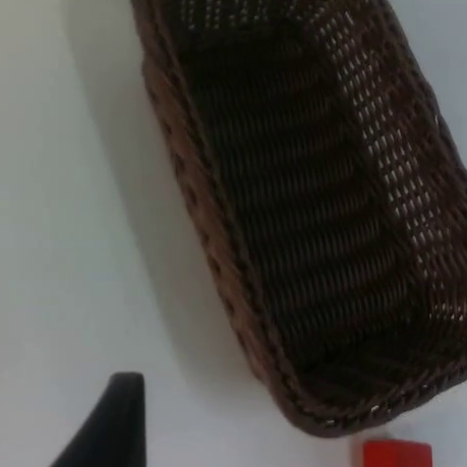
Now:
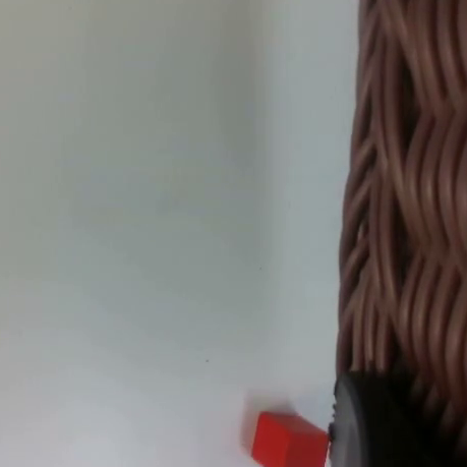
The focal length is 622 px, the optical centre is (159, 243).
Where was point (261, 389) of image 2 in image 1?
hidden
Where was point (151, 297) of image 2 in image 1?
hidden
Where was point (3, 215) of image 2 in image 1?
[135, 258]
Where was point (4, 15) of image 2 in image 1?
[125, 127]
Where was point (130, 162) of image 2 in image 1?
hidden
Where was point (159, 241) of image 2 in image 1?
hidden
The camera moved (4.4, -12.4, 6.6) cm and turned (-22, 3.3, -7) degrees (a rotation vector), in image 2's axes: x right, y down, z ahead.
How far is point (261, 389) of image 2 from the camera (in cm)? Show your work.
Match in image 1: hidden, so can't triangulate
Depth by eye: about 36.0 cm
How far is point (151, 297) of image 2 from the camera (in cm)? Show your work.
Match in image 1: hidden, so can't triangulate
Depth by eye: about 32.6 cm
